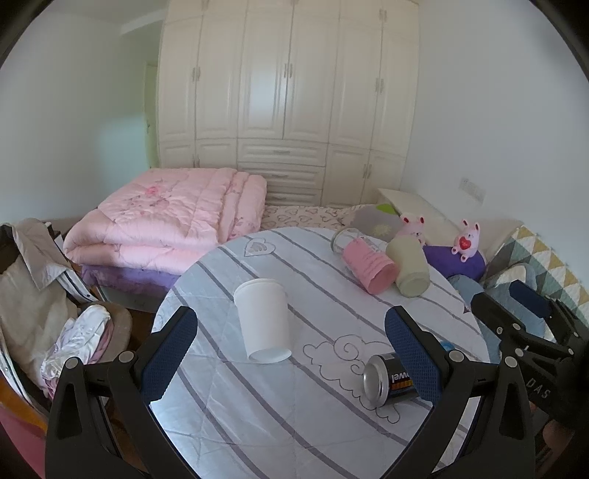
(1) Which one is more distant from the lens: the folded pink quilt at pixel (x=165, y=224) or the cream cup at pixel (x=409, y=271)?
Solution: the folded pink quilt
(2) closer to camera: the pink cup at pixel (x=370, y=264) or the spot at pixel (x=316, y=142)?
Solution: the pink cup at pixel (x=370, y=264)
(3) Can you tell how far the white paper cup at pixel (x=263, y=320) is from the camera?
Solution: 9.7 inches
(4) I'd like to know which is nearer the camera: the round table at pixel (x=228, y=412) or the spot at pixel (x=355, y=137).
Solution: the round table at pixel (x=228, y=412)
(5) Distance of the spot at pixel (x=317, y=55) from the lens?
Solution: 54.7 inches
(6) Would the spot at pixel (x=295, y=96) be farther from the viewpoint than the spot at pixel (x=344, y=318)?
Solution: yep
